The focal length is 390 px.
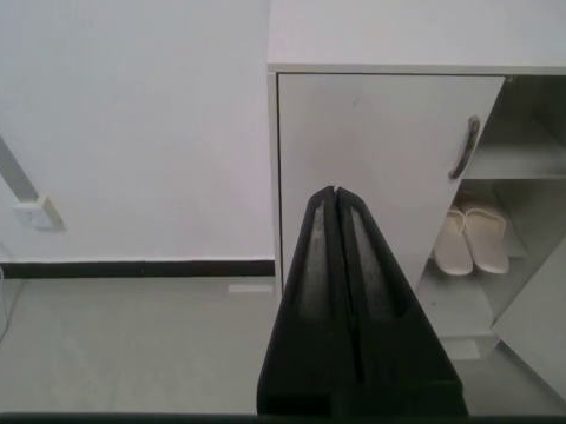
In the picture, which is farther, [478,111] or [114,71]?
[114,71]

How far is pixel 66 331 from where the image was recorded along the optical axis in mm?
1166

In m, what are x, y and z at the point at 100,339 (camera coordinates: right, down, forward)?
(-0.531, 0.374, 1.147)

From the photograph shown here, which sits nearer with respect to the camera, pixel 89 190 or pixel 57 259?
pixel 89 190

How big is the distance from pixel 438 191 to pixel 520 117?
1.261 feet

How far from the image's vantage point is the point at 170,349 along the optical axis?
112.7 centimetres

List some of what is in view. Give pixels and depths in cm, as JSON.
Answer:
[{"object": "white shelf", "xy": [524, 159], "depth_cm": 70.3}]

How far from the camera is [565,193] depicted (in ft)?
2.382

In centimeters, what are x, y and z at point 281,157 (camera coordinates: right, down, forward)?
(-0.2, -7.5, 53.0)

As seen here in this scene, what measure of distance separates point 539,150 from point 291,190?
512 mm

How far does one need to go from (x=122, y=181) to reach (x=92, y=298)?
455mm

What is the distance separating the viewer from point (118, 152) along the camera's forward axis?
37.00 inches

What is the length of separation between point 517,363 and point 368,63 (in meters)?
1.082

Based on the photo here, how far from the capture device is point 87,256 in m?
1.225

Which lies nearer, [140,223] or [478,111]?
[478,111]

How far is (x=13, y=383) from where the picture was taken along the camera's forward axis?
107.4 cm

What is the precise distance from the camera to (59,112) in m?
0.865

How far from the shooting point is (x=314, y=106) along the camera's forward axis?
474mm
